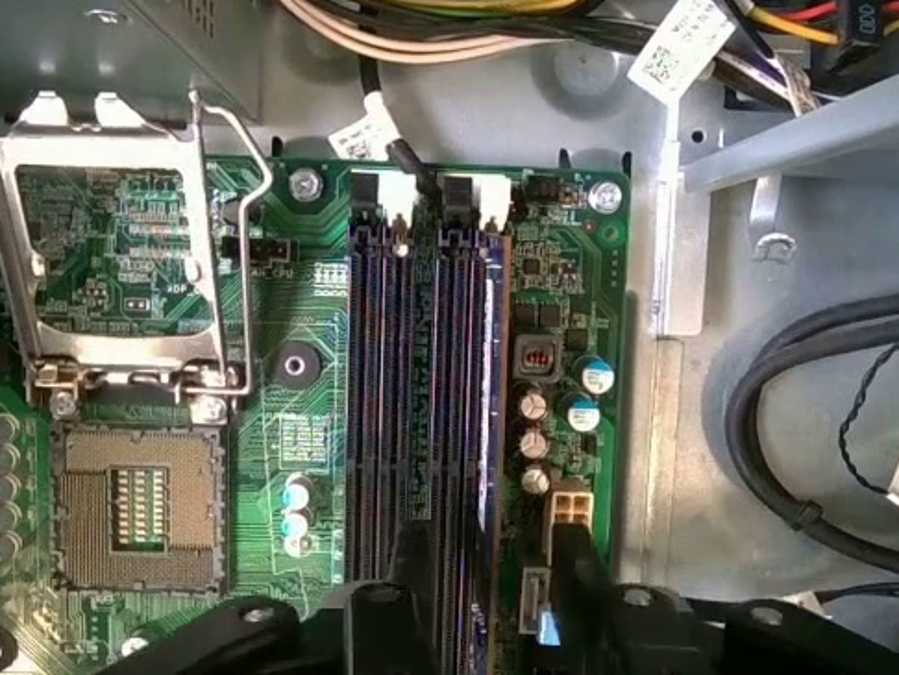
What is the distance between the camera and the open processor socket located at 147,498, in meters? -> Depth: 0.179 meters.
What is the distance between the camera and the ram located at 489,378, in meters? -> Depth: 0.173 meters.
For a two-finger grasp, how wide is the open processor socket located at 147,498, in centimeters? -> Close to 4.1 centimeters.
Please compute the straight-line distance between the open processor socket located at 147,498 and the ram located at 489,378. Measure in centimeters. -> Roughly 8.9 centimeters.
